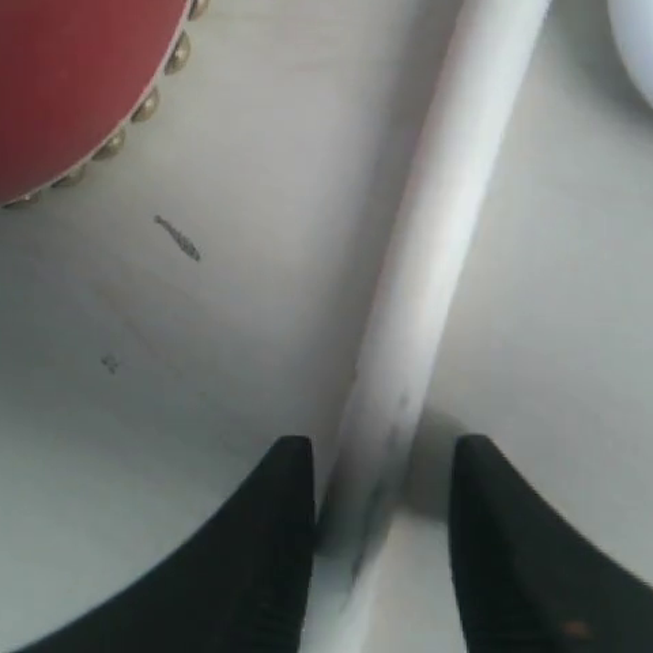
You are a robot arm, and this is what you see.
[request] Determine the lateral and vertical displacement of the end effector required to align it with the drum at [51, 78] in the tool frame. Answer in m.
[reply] 0.052 metres to the left, then 0.069 metres up
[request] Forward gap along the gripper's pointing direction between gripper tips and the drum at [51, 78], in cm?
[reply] 1.0 centimetres
